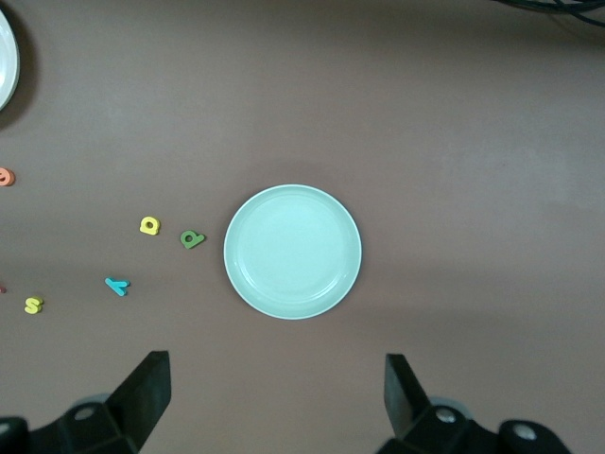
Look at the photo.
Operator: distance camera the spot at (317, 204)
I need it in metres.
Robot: about 0.541 m
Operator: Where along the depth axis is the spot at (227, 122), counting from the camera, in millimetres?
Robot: about 528 mm
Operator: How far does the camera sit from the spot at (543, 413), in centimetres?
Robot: about 59.6 cm
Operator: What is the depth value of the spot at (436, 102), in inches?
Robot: about 20.8 in
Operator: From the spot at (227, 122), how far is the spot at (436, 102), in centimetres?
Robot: about 30.4 cm
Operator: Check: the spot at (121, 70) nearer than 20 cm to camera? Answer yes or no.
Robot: no
